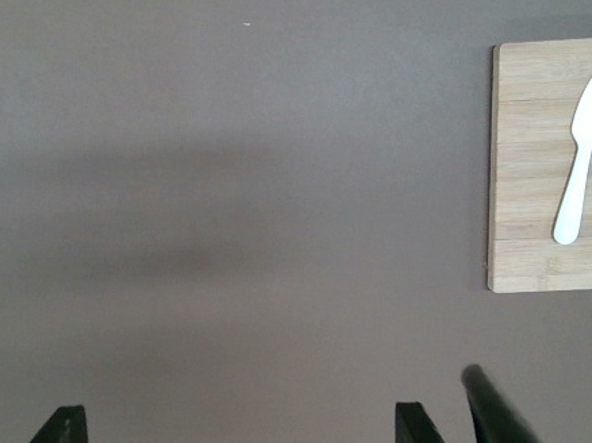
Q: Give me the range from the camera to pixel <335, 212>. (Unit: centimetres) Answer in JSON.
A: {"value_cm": 52.0}
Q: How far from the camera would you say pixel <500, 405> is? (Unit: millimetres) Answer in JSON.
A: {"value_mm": 139}
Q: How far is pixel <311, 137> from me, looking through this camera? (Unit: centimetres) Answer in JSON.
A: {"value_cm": 50.5}
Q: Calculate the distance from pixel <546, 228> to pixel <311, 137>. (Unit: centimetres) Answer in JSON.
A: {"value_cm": 24.4}
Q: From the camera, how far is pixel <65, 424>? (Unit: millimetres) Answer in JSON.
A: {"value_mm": 133}
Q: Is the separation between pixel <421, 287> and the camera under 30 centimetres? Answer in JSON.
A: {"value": false}
